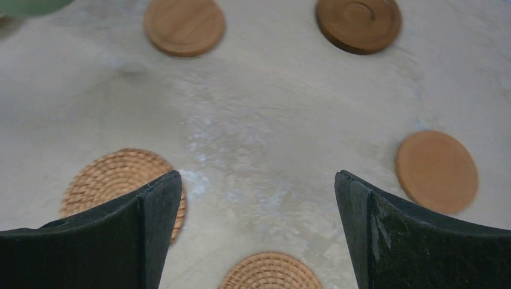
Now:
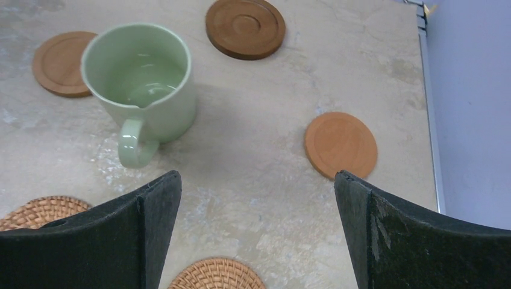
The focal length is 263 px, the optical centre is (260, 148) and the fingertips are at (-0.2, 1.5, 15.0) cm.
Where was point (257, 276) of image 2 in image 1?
[320, 284]
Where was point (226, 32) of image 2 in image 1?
[336, 18]
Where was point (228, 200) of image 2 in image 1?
[304, 197]
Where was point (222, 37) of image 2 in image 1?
[331, 21]
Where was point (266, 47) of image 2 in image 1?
[374, 43]
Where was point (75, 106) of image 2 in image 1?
[174, 65]
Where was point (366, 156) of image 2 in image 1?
[463, 190]
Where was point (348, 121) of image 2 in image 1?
[451, 146]
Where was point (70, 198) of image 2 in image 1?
[157, 156]
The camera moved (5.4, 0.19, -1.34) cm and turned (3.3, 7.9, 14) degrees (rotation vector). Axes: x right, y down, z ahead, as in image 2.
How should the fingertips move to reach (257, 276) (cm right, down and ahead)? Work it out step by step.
Same point in image 1: (320, 284)
Lens distortion: small
Without the rotation = (320, 284) rotated by (-3.3, -7.9, -14) degrees = (317, 285)
Disparity in x = 317 - 257 = 60 px
Pixels from centre = 317 - 260 = 57 px
Depth = (focal length * move right - pixels from centre * move ahead) / disparity = (263 * 5.4 - 57 * (-1.34)) / 60 = (1420.2 - (-76.38)) / 60 = 1496.58 / 60 = 24.9 cm
Right of the camera = (x - centre x) * depth / focal length = (257 - 260) * 24.9 / 263 = -0.3 cm
Down from the camera = (y - centre y) * depth / focal length = (276 - 148) * 24.9 / 263 = 12.1 cm
Offset = (right, down, depth) - fingertips = (-0.3, 12.1, 24.9) - (-0.2, 1.5, 15.0) = (-0.1, 10.6, 9.9) cm
Between the fingers? no
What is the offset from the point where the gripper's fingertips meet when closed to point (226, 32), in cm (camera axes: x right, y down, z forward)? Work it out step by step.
Same point in image 1: (336, 18)
Lens distortion: small
Without the rotation = (336, 18) rotated by (-3.3, -7.9, -14) degrees = (267, 29)
Disparity in x = 267 - 226 = 41 px
Pixels from centre = 267 - 260 = 7 px
Depth = (focal length * move right - pixels from centre * move ahead) / disparity = (263 * 5.4 - 7 * (-1.34)) / 41 = (1420.2 - (-9.38)) / 41 = 1429.58 / 41 = 34.9 cm
Right of the camera = (x - centre x) * depth / focal length = (226 - 260) * 34.9 / 263 = -4.5 cm
Down from the camera = (y - centre y) * depth / focal length = (32 - 148) * 34.9 / 263 = -15.4 cm
Offset = (right, down, depth) - fingertips = (-4.5, -15.4, 34.9) - (-0.2, 1.5, 15.0) = (-4.3, -16.9, 19.9) cm
Between the fingers? no
